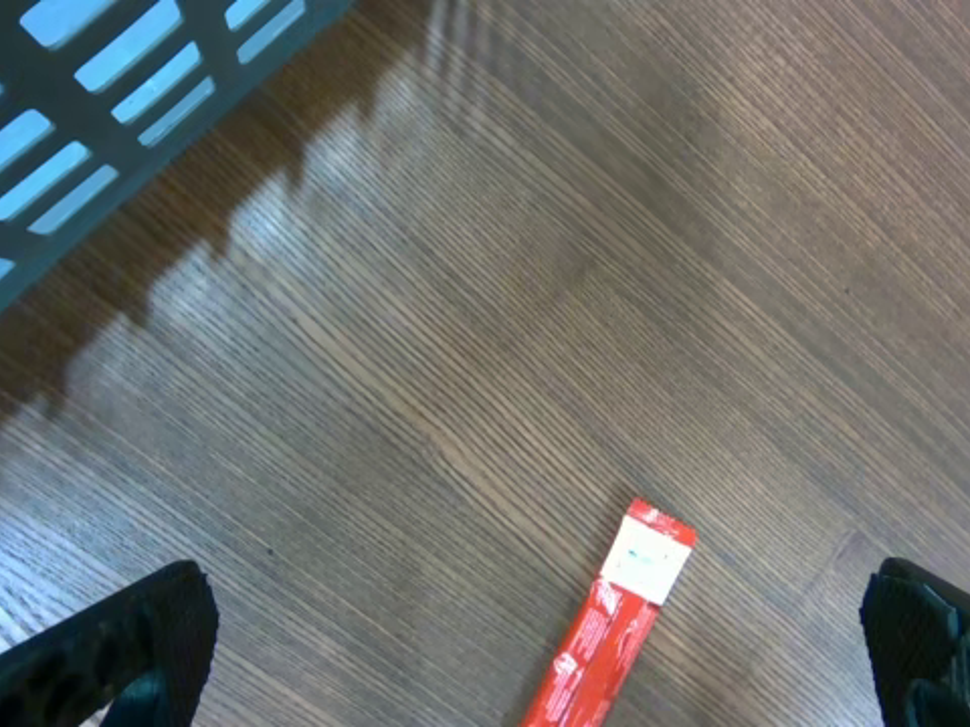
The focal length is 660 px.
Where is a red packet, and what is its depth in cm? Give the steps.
Position in the image: (651, 548)
Edge pixels: (581, 612), (641, 642)
Size in pixels = sqrt((641 - 581)^2 + (642 - 612)^2) = 67 px
True size: about 2.7 cm
Depth = focal length * true size / size in pixels = 660 * 2.7 / 67 = 26.6 cm
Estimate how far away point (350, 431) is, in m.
0.240
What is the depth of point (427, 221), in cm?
24.9
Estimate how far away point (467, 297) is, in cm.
25.1
